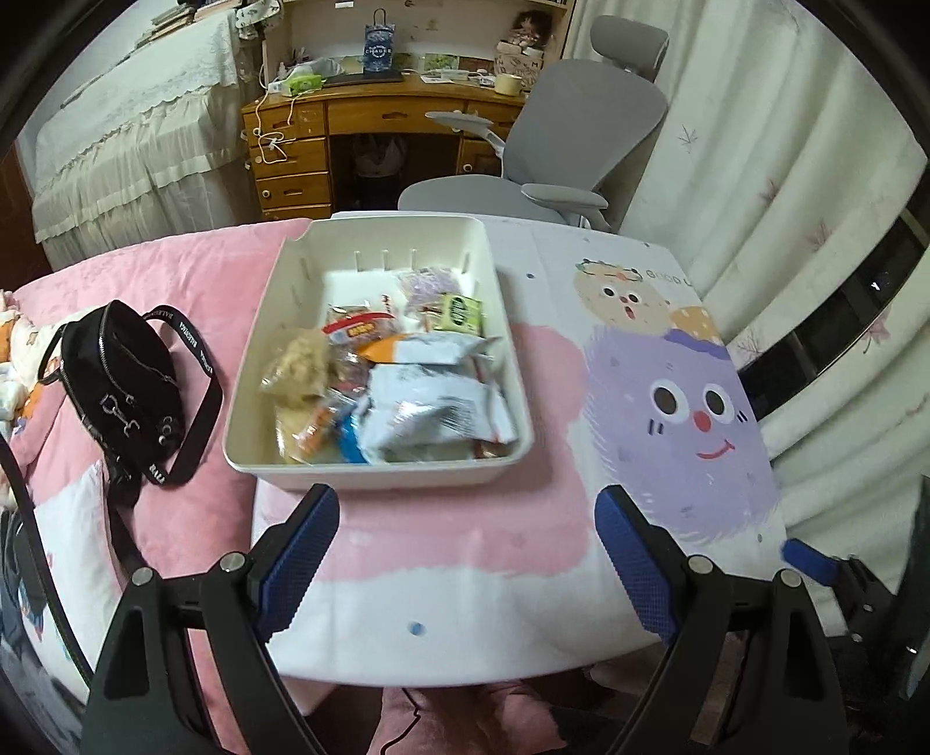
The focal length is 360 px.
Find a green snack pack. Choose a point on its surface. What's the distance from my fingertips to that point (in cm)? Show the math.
Where the fingertips would meet: pixel (463, 487), depth ≈ 13.1 cm
Green snack pack: pixel (460, 315), depth ≈ 37.3 cm
Forward = object depth − fingertip depth = 37.3 − 13.1 = 24.2 cm
Right of the fingertips ≈ -0.4 cm
Down from the fingertips ≈ -11.7 cm
Distance = √(forward² + right² + down²) = √(24.2² + (-0.4)² + (-11.7)²) = 26.9 cm
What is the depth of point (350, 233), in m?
0.404
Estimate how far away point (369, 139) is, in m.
1.305
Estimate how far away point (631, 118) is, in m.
0.594
